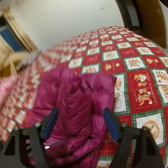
Operator: What's the depth of the spot at 141,91 in this frame? Round it. Answer in a sentence.
Robot: The range from the camera to the spot at 141,91 is 7 inches.
Operator: I'd like to know the distance between the spot at 42,40 and the spot at 100,47. Round it. Answer in a sentence.
Robot: The spot at 42,40 and the spot at 100,47 sit about 67 inches from each other.
Operator: From this vantage point, how far off is the spot at 100,47? Round it. Answer in a sentence.
Robot: The picture puts the spot at 100,47 at a depth of 17 inches.
Operator: Could you work out the distance between the spot at 45,105 and the spot at 84,48? Round it. Answer in a sentence.
Robot: The distance from the spot at 45,105 to the spot at 84,48 is 18 inches.
